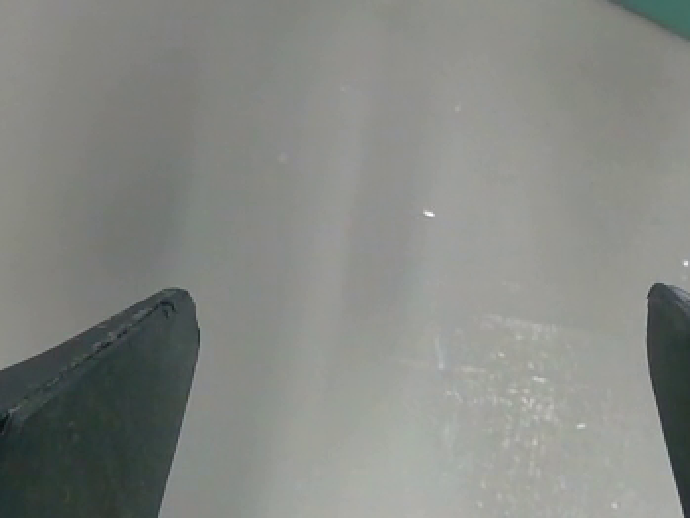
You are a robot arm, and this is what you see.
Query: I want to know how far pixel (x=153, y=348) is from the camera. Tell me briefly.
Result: 5.1 inches, roughly.
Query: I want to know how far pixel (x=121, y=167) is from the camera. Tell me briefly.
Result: 12.6 inches, roughly.
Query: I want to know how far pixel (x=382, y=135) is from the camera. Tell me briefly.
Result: 13.2 inches, roughly.
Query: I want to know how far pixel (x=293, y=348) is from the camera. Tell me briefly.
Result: 13.0 inches, roughly.
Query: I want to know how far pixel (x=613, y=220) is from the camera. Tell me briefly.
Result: 13.9 inches, roughly.
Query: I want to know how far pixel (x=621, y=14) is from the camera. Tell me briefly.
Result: 14.0 inches, roughly.
